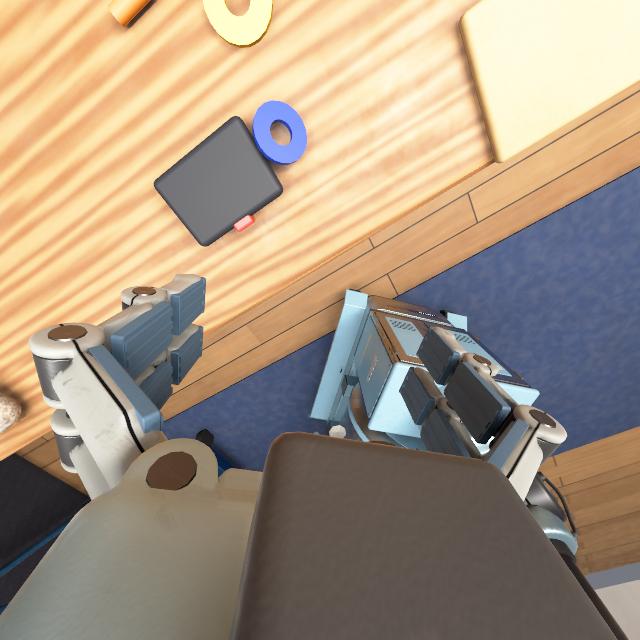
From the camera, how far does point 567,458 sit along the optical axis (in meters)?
1.744

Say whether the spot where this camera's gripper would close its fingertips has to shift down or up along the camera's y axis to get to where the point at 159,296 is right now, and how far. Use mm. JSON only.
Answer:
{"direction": "up", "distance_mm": 21}

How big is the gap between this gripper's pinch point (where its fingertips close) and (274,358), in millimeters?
1246

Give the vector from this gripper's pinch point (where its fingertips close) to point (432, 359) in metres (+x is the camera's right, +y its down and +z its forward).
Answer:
(0.062, 0.009, -0.012)

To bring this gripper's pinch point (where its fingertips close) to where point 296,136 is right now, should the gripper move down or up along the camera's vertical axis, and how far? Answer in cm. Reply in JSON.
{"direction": "up", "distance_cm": 22.1}

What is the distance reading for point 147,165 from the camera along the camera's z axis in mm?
322

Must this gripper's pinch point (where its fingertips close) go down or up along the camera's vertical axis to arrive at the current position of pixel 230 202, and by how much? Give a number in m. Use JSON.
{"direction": "up", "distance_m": 0.152}

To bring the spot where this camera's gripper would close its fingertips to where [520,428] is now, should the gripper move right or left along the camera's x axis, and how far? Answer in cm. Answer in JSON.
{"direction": "right", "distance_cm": 6.7}

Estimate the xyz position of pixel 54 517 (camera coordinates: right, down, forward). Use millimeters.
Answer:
(-1657, 1232, 1644)

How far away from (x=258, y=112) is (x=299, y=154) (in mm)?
56

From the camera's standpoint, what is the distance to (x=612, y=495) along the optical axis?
1.936m

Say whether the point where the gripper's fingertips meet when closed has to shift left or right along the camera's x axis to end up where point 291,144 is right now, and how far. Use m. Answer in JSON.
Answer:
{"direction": "left", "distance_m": 0.029}

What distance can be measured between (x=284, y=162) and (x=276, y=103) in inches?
2.29

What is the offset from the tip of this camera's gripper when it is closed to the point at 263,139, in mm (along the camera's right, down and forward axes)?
(-58, -207, 137)

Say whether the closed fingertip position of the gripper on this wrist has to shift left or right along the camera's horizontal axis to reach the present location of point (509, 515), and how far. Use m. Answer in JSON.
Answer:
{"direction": "right", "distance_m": 0.024}

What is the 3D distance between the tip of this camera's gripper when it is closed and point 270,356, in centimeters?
124.3

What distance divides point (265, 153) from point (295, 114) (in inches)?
2.30

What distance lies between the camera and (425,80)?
29.1cm

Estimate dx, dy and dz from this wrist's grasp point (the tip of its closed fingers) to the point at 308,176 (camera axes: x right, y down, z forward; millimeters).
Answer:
(-11, -191, 181)

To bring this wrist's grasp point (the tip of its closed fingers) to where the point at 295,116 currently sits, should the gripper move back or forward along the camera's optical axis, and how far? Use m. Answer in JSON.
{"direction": "forward", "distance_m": 0.147}
